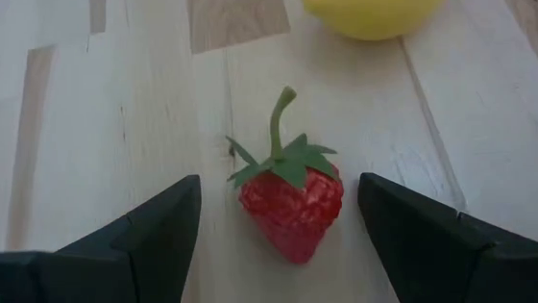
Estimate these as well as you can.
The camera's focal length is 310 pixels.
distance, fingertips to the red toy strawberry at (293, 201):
0.7 in
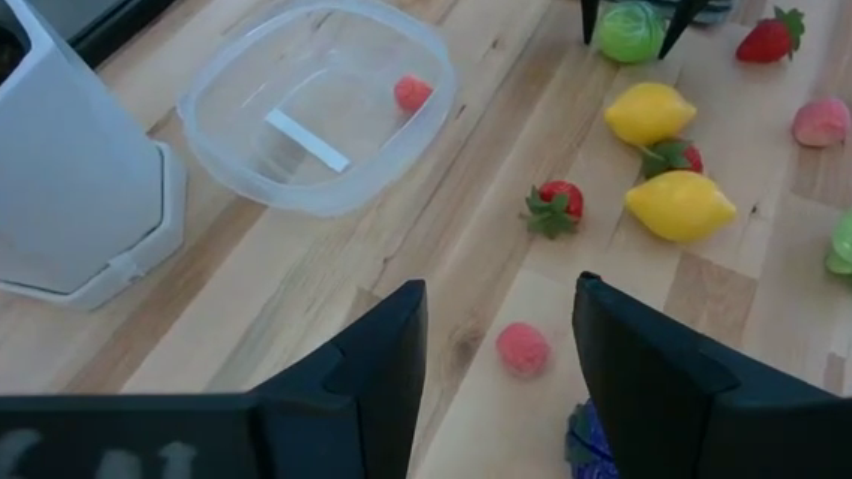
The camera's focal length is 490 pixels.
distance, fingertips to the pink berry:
6.6 in
